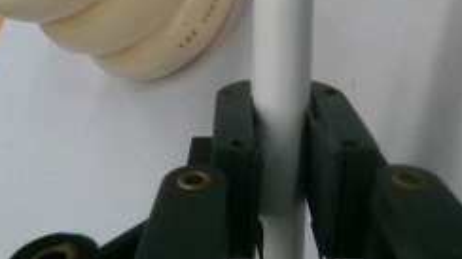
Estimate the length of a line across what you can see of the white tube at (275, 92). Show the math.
Actual size ≈ 1.2 cm
Edges: (254, 92), (309, 93)
Size in the image = √((309 - 254)² + (93 - 92)²) = 55 px
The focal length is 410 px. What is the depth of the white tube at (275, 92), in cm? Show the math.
Distance = focal length · actual size / size in the image = 410 · 1.2 / 55 = 8.9 cm
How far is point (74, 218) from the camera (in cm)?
23.0
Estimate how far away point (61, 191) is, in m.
0.244
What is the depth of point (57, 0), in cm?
16.6
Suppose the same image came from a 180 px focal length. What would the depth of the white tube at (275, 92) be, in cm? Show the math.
Distance = focal length · actual size / size in the image = 180 · 1.2 / 55 = 3.9 cm
